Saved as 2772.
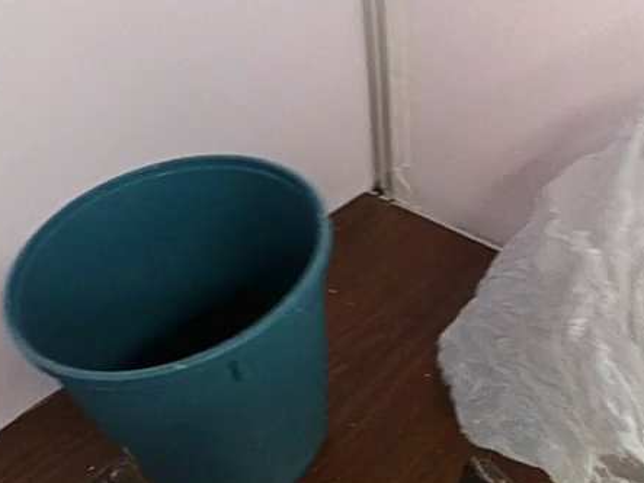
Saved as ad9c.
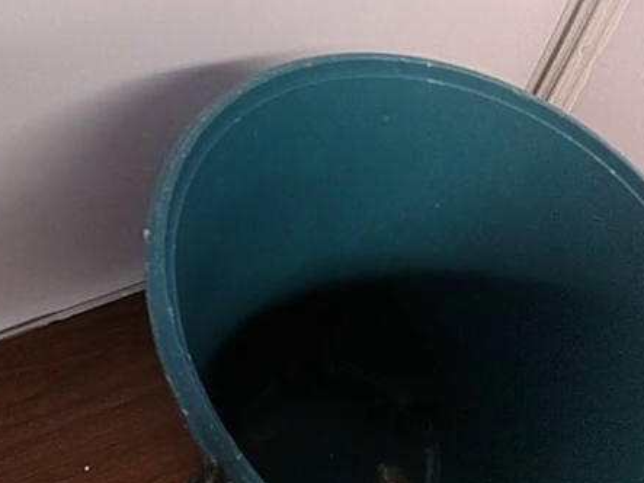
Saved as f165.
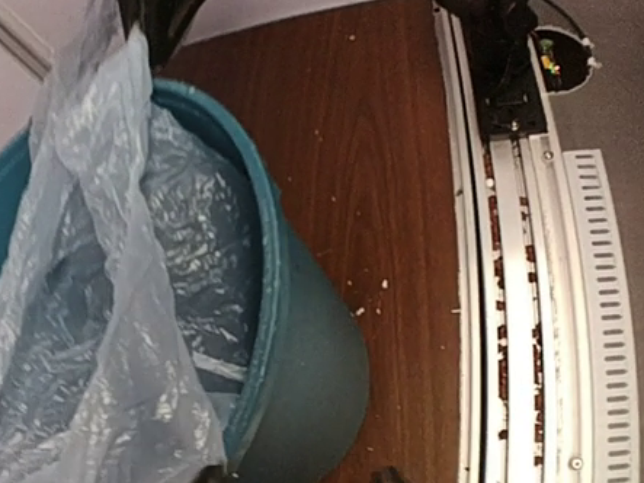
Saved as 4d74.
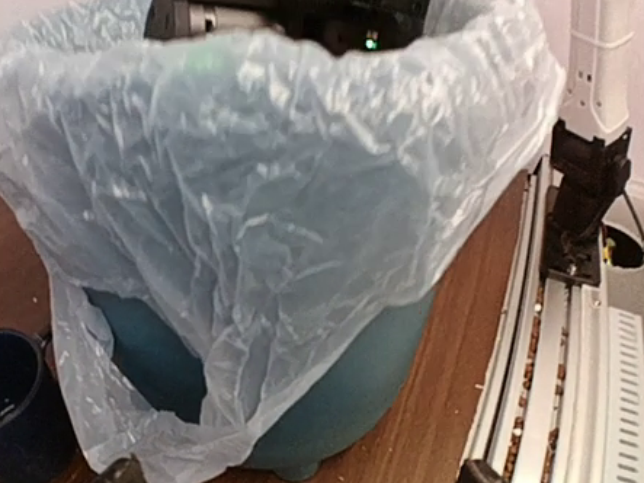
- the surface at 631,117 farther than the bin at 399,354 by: 13.9in.
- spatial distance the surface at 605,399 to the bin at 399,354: 9.1in.
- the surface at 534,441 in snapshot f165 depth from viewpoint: 13.6in.
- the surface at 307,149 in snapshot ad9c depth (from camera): 9.5in.
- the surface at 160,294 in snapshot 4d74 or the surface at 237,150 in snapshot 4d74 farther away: The surface at 160,294 in snapshot 4d74.
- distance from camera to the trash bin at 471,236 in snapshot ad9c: 11.2in.
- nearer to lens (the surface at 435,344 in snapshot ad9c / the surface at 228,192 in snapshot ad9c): The surface at 228,192 in snapshot ad9c.
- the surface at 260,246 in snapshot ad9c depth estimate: 10.1in.
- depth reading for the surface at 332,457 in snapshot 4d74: 12.6in.
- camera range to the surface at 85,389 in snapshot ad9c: 14.0in.
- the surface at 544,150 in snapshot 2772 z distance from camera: 25.0in.
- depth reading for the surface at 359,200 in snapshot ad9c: 10.9in.
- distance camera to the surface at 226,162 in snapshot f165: 8.9in.
